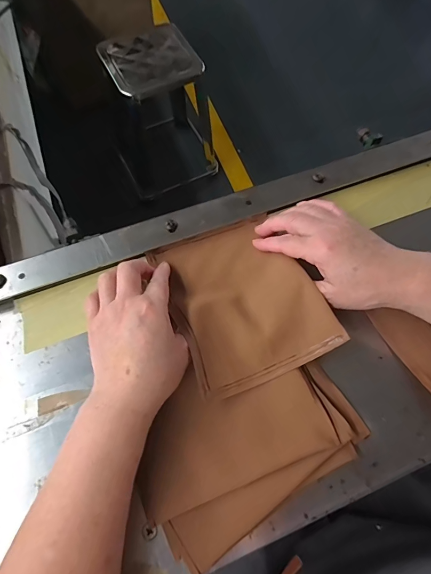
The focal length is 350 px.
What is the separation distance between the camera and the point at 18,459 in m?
0.29

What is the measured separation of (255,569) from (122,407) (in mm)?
291

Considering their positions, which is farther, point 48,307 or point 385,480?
point 48,307

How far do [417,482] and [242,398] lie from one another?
322mm

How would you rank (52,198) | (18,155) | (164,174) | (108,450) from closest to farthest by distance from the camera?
(108,450)
(18,155)
(52,198)
(164,174)

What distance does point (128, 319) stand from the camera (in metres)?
0.29

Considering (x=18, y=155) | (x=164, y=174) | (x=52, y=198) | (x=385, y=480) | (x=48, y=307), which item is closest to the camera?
(x=385, y=480)

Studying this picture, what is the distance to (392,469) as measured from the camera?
0.29 m

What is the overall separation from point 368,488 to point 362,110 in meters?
2.27

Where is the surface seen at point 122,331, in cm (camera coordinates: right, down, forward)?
(-7.6, 3.7, 28.5)

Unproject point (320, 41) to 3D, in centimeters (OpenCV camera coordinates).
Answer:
(61.6, -143.5, 202.1)

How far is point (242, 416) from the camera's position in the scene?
11.81 inches

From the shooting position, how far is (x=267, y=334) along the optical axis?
324 millimetres

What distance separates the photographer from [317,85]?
7.014 feet

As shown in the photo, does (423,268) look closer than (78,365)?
Yes

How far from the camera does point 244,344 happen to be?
0.32m

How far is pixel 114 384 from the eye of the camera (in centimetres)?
26.6

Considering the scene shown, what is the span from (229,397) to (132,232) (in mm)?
200

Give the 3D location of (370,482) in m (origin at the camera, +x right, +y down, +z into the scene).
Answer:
(0.131, 0.165, 0.292)

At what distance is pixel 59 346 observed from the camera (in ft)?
1.11

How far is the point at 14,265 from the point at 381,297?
35.9cm

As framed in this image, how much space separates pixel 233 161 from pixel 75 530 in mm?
1523

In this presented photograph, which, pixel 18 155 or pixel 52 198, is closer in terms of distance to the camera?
pixel 18 155
